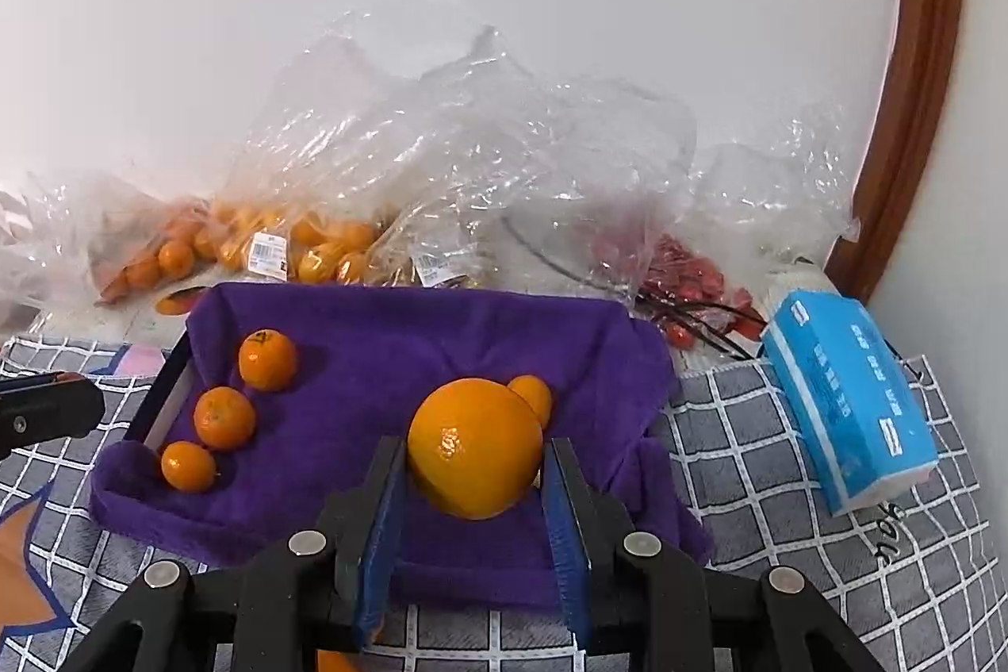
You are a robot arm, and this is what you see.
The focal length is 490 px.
Input: Suppose the blue tissue pack were placed in the large orange at (474,447)'s spot. Would it appear smaller in the camera image than it does now?
Options: yes | no
Output: no
Input: If the large orange at (474,447) had been mistakenly moved to exactly where the blue tissue pack is, which way would it need to go back in the image, right or left?
Options: left | right
Output: left
Input: Advising a photographer using on-camera flash on two matching objects: which risks being overexposed, the blue tissue pack or the large orange at (474,447)?
Options: the large orange | the blue tissue pack
Output: the large orange
Input: Which side of the image centre is crowded by the blue tissue pack, left or right?
Options: left | right
Output: right
